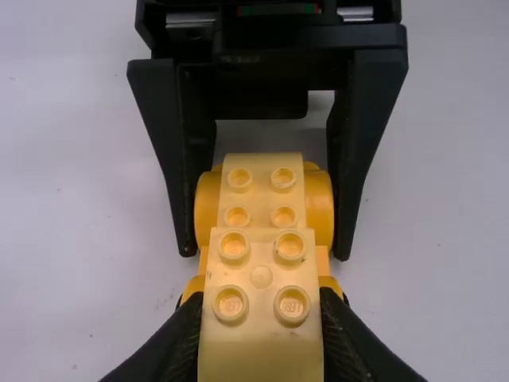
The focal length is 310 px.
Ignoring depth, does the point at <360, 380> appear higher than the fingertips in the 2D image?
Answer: no
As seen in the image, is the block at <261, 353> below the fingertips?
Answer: yes
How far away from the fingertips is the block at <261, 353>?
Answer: approx. 0.7 inches
